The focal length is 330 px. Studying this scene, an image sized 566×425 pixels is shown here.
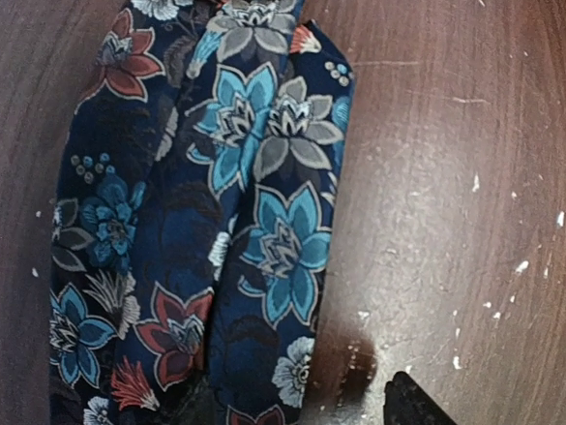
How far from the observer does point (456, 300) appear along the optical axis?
0.104 meters

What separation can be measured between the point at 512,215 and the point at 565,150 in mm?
51

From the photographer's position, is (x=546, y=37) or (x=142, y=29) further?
(x=546, y=37)

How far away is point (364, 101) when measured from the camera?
0.343 ft

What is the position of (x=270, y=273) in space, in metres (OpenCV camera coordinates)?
(-0.004, 0.018, 0.094)

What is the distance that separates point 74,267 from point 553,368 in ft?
0.677

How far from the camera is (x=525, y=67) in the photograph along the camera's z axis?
110 millimetres

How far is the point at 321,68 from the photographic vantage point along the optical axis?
0.317 feet

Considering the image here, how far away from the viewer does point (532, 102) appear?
11.0 cm

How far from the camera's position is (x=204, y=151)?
0.092 meters

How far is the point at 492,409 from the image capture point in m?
0.104

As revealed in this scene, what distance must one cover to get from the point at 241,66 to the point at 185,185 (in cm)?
4.0

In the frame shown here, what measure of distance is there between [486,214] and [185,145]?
10.8cm

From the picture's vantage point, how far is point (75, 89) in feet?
0.325

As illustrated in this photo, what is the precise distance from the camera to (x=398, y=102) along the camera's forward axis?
0.346 ft

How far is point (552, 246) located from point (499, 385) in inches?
2.57

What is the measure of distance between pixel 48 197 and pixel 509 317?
0.183 meters

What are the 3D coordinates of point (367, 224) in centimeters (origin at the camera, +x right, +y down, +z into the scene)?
(2.7, 0.4, 10.3)

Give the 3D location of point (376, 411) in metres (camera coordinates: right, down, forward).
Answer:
(0.034, 0.073, 0.101)
